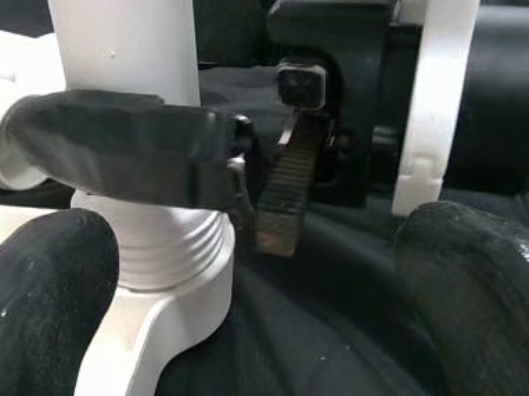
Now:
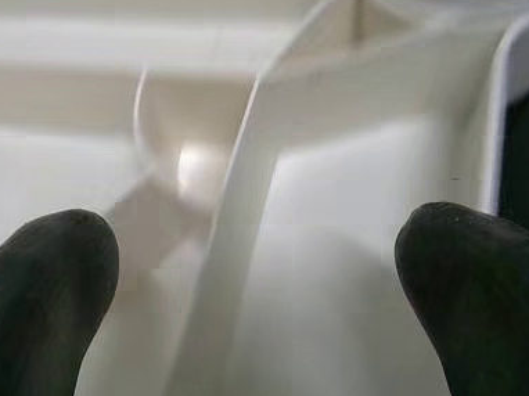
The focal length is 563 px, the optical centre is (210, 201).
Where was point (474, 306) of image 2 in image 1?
on the gripper
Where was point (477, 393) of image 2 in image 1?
on the gripper
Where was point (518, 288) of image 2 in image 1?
on the gripper
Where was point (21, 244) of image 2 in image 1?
on the gripper
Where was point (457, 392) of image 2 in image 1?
on the gripper
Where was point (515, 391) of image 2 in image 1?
on the gripper
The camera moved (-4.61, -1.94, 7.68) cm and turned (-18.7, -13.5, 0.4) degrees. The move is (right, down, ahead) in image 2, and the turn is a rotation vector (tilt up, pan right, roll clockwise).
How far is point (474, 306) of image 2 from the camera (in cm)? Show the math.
Same point in image 1: it moves with the camera, so can't triangulate
Depth ~ 7.7 cm
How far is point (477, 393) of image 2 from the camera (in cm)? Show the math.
Same point in image 1: it moves with the camera, so can't triangulate
Depth ~ 7.6 cm
